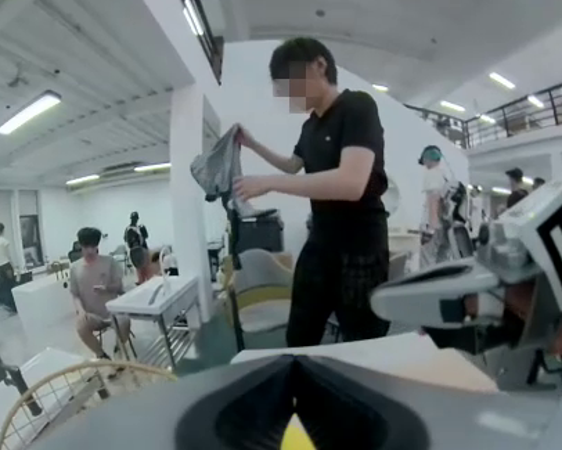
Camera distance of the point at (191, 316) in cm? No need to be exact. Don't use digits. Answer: one hundred eighty-seven centimetres
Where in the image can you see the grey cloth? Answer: (216, 166)
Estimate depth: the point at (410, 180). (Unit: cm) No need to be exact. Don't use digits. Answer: two hundred eighty-seven centimetres
